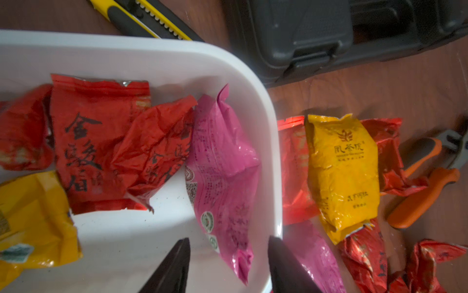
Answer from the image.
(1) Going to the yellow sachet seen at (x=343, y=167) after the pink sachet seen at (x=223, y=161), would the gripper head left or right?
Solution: right
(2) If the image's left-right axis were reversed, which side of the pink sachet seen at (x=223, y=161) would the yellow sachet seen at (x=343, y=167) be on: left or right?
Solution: left
